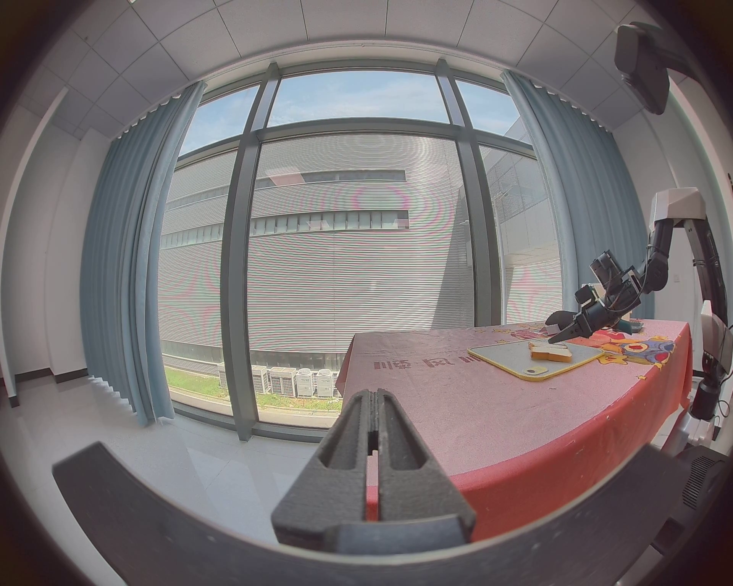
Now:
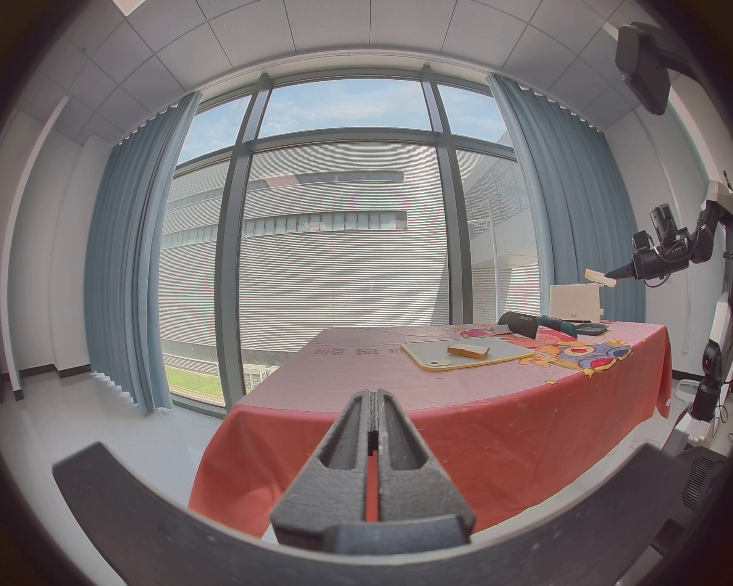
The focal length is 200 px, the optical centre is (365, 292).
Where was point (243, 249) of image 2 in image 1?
[249, 248]
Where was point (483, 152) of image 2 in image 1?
[503, 148]
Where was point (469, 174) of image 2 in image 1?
[489, 170]
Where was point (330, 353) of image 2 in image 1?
[394, 368]
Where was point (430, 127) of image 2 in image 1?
[448, 121]
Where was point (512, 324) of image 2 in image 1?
[562, 323]
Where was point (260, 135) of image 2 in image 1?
[269, 124]
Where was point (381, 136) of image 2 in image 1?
[399, 128]
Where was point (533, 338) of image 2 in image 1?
[587, 337]
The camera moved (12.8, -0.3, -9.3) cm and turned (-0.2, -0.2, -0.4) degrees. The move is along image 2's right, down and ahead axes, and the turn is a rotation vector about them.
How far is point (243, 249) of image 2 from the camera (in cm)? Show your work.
Same point in image 1: (249, 248)
Lens distortion: too large to triangulate
Estimated depth ≈ 121.7 cm
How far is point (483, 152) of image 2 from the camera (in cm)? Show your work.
Same point in image 1: (503, 148)
Lens distortion: too large to triangulate
Estimated depth ≈ 115.9 cm
